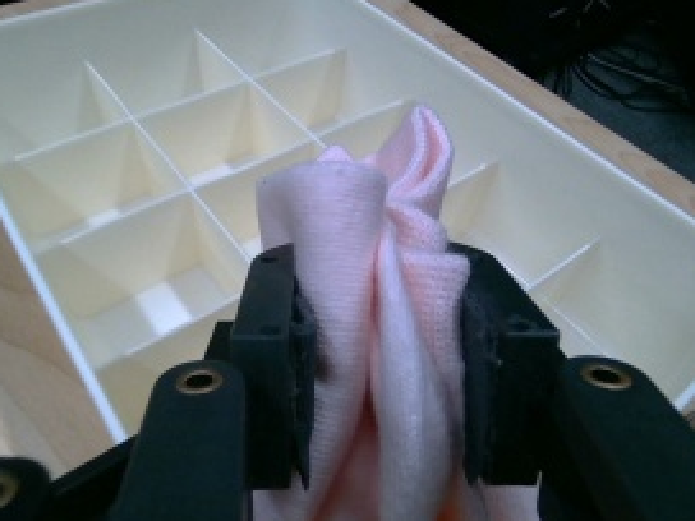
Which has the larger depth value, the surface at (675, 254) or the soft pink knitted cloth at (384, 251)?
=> The surface at (675, 254) is further away.
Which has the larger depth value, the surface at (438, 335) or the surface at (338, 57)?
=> The surface at (338, 57) is further away.
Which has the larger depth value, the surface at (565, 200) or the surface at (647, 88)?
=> The surface at (647, 88) is further away.
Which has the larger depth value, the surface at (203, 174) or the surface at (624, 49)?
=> The surface at (624, 49) is further away.
